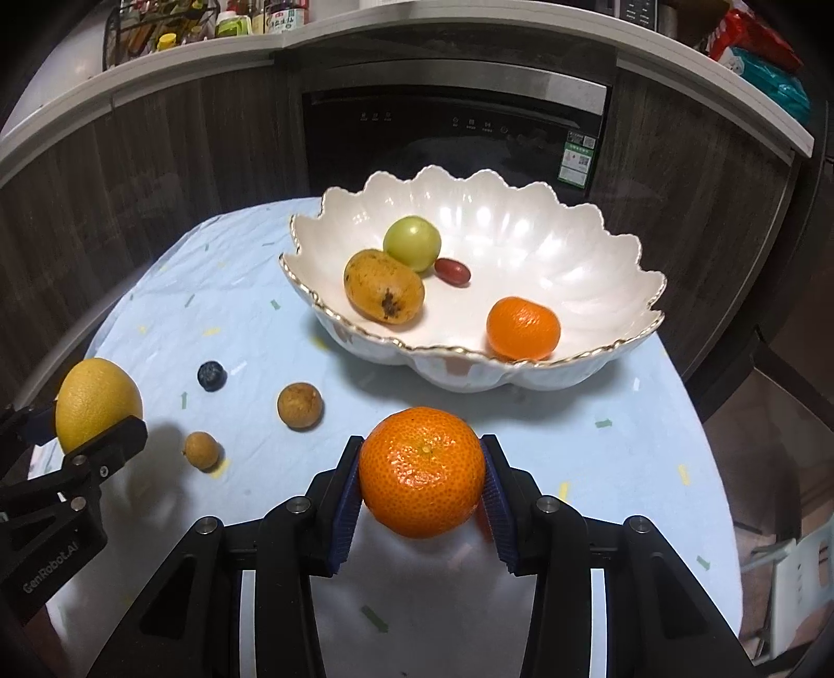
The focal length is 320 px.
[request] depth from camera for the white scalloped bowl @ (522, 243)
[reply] approx. 30.0 cm
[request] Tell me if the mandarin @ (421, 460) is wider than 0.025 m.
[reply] yes
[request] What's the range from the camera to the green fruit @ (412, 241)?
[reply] approx. 23.9 cm
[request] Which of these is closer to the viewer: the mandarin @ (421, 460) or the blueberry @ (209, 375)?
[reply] the mandarin
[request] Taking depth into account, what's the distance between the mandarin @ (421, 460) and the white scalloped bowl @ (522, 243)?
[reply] approx. 27.4 cm
